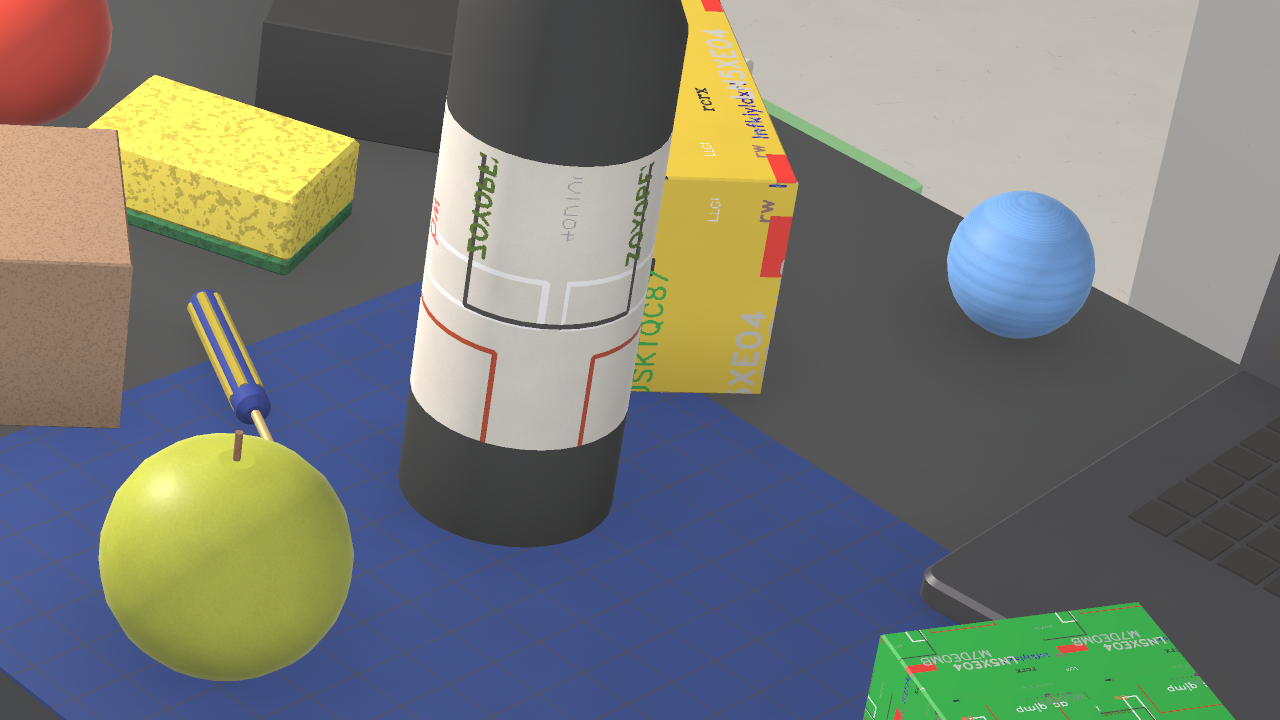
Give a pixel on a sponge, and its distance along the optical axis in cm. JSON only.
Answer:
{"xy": [230, 174], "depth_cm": 150.3}

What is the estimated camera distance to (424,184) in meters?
1.587

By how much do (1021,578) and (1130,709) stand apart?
0.151 m

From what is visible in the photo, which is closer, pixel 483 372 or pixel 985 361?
pixel 483 372

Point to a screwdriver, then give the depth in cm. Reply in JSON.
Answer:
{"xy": [230, 359], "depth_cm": 142.7}

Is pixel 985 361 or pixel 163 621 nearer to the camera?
pixel 163 621

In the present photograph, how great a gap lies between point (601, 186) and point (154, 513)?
0.183 meters

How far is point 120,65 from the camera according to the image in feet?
5.371

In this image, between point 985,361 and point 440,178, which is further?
point 985,361

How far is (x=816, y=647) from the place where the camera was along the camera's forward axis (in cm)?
134.8

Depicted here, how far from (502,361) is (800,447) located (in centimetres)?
16.4

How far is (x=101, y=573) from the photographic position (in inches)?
49.92

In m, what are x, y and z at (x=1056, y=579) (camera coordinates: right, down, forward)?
(0.144, 0.076, 1.382)

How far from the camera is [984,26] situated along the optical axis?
3.916m

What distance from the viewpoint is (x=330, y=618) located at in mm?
1269

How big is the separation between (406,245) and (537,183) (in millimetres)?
250

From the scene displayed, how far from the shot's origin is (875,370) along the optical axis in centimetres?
151.3

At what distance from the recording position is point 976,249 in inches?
59.82

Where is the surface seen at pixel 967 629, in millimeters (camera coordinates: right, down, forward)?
(103, 85, 1258)
